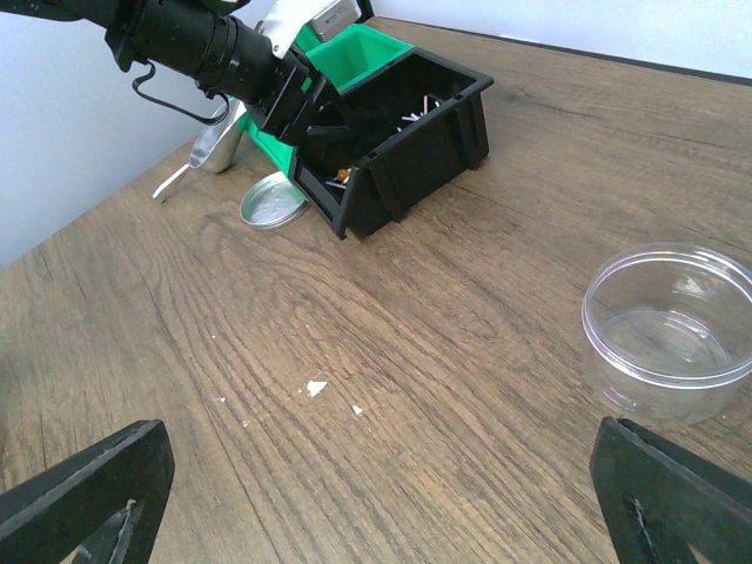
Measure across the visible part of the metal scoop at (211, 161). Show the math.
Actual size ≈ 5.0 cm
Opposite edges: (193, 147), (223, 171)
Apparent size = √((223 - 193)² + (171 - 147)²) = 38 px
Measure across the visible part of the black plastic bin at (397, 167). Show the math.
Actual size ≈ 19.1 cm
Opposite edges: (309, 197), (489, 76)
Apparent size = √((489 - 309)² + (197 - 76)²) = 217 px
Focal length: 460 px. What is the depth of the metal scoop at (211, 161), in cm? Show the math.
Depth = focal length × actual size / apparent size = 460 × 5.0 / 38 = 60.5 cm
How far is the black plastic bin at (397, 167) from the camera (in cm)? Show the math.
Depth = focal length × actual size / apparent size = 460 × 19.1 / 217 = 40.5 cm
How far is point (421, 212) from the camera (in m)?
0.427
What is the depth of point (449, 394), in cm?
30.7
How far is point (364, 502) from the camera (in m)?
0.281
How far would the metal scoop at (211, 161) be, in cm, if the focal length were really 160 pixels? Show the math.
Depth = focal length × actual size / apparent size = 160 × 5.0 / 38 = 21.1 cm
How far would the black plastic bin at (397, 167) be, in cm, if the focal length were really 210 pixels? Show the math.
Depth = focal length × actual size / apparent size = 210 × 19.1 / 217 = 18.5 cm
